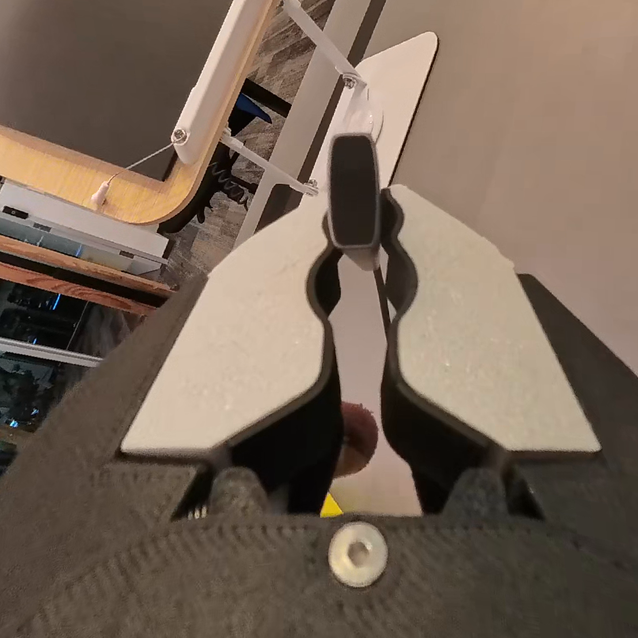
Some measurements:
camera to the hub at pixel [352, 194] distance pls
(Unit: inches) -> 3.4 inches
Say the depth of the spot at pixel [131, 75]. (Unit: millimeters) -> 376 millimeters
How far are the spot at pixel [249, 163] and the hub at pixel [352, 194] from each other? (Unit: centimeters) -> 323.9 centimeters
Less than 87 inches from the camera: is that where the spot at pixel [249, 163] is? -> no
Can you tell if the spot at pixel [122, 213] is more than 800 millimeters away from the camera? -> no
